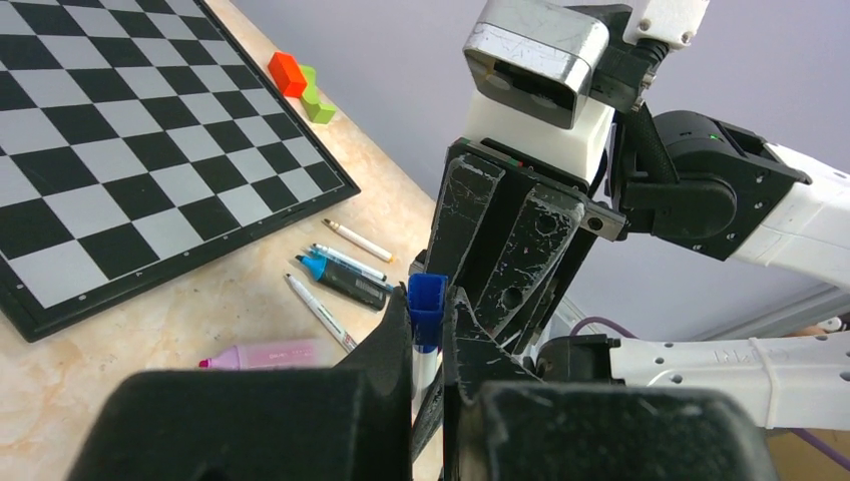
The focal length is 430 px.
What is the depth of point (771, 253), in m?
0.24
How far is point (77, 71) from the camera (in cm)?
34.6
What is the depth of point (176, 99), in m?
0.40
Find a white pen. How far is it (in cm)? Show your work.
Pixel: (341, 229)
Opposite edges: (322, 220), (392, 259)
Apparent size = sqrt((392 - 322)**2 + (259 - 220)**2) = 80 px
True size ~ 8.8 cm
Distance = focal length * true size / apparent size = 430 * 8.8 / 80 = 47.3 cm
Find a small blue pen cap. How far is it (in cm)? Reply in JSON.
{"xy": [426, 285], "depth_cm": 13.3}
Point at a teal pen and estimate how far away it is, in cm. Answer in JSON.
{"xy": [314, 251], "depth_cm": 42.3}
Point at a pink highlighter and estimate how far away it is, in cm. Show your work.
Pixel: (305, 353)
Opposite edges: (213, 357), (328, 352)
Apparent size = sqrt((328 - 213)**2 + (357 - 352)**2) = 115 px
True size ~ 8.9 cm
Distance = focal length * true size / apparent size = 430 * 8.9 / 115 = 33.3 cm
